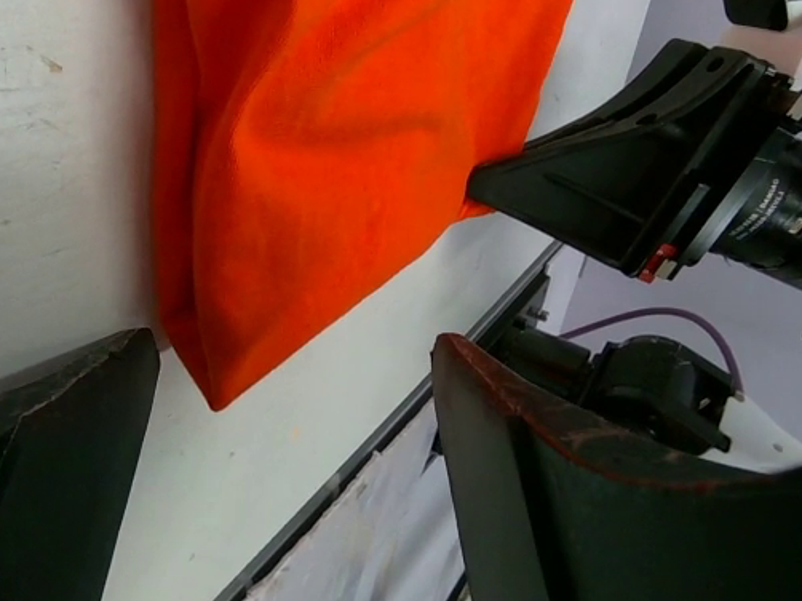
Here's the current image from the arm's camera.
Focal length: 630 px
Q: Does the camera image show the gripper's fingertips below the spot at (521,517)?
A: no
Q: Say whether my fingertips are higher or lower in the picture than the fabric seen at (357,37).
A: lower
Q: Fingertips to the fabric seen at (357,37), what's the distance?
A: 7.0 centimetres
